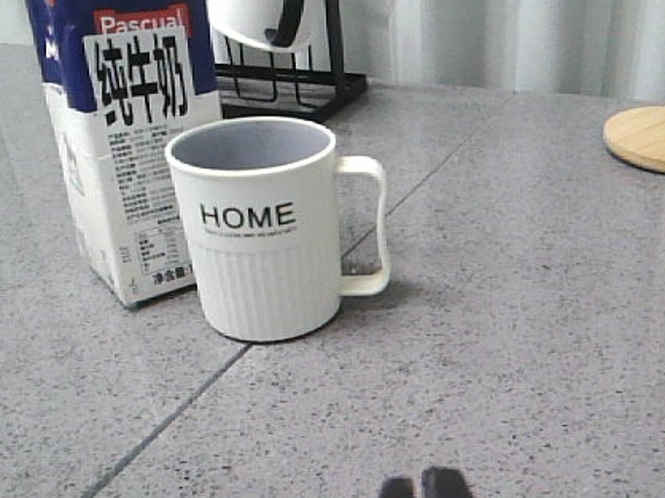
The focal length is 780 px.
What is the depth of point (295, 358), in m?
0.397
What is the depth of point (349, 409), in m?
0.361
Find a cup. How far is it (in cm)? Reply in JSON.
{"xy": [261, 228], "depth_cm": 37.2}
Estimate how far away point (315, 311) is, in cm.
41.2
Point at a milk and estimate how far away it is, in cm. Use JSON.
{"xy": [126, 131], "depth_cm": 39.0}
